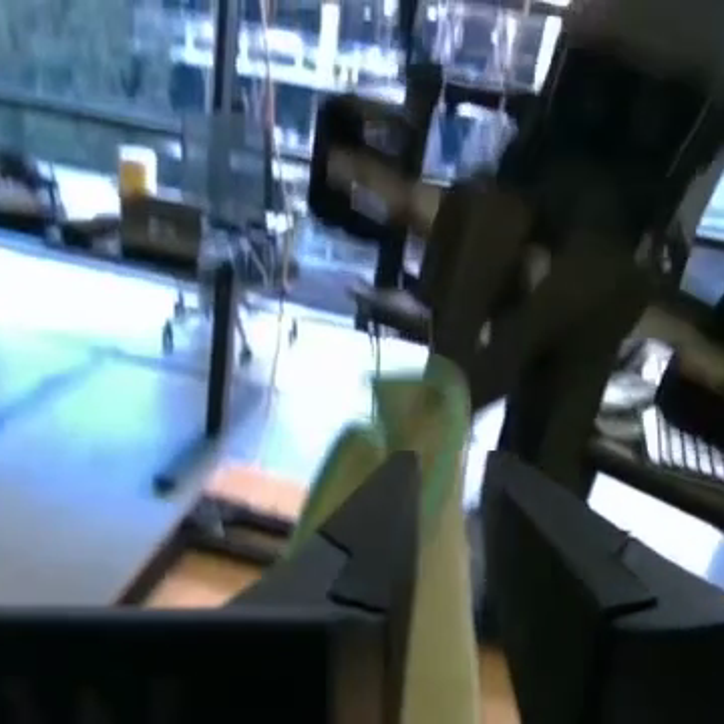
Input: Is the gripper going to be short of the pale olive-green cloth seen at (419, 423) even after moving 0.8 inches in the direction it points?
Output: yes
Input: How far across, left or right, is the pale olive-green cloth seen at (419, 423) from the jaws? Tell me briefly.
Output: Maybe 0.2 inches to the left.
